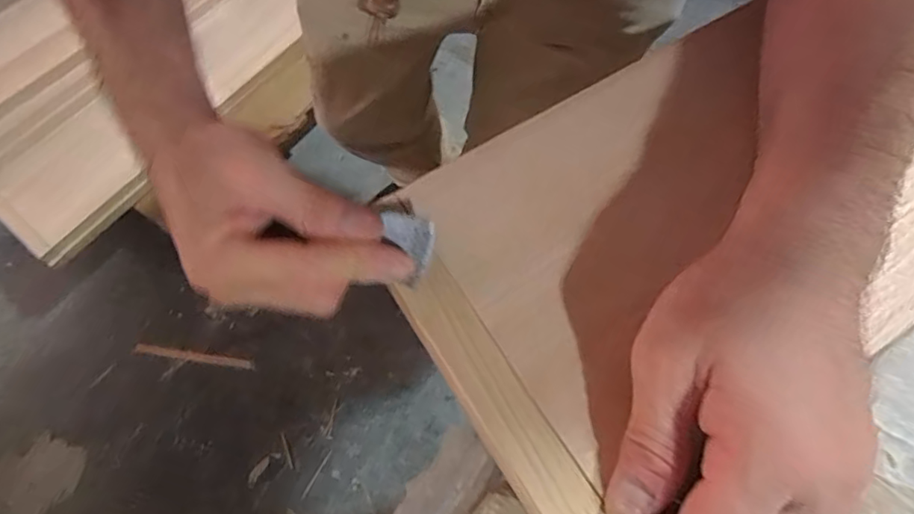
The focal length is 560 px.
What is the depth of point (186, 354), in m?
1.058
